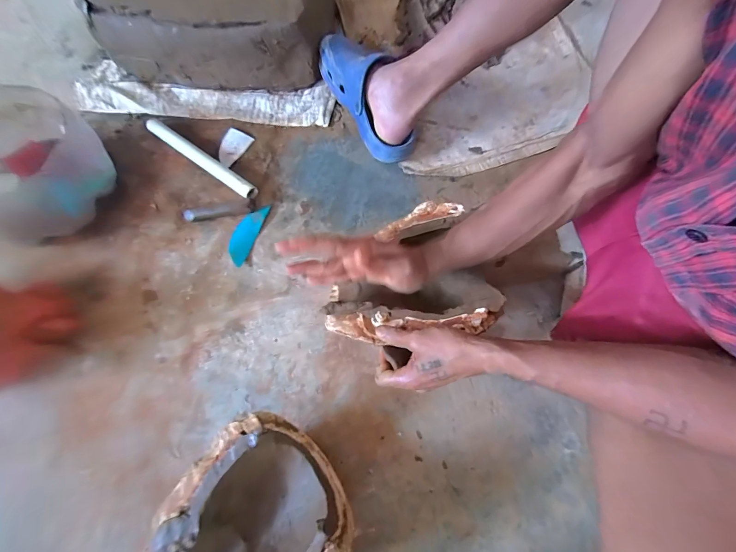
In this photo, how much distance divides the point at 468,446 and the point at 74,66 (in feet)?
3.600

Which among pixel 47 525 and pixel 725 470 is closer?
pixel 725 470

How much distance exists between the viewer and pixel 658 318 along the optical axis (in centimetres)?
35.2

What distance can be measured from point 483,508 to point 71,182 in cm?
74.4

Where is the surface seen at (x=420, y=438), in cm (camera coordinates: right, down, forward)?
(7.1, 22.1, 43.3)

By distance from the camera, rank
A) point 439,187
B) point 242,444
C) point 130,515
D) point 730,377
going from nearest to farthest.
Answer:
point 730,377
point 242,444
point 130,515
point 439,187

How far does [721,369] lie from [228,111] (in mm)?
788

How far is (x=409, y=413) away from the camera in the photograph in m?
0.441

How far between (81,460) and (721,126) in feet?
2.457

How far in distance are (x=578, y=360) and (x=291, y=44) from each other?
0.622m

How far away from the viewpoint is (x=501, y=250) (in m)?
0.393

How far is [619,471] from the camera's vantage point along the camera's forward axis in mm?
295

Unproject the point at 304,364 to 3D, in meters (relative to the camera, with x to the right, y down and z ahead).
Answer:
(-0.094, 0.130, 0.467)

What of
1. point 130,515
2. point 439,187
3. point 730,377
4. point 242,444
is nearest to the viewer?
point 730,377

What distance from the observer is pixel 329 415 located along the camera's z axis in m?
0.447

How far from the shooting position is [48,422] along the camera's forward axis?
0.444m

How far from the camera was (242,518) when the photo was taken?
1.214 ft

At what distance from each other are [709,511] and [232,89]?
87.0 cm

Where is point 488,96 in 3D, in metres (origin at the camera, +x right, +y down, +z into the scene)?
(0.233, -0.347, 0.616)

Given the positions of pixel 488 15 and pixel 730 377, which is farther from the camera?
pixel 488 15

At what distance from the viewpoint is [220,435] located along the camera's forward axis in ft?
1.196

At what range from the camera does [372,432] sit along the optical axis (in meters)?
0.439

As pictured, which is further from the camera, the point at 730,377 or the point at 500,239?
the point at 500,239
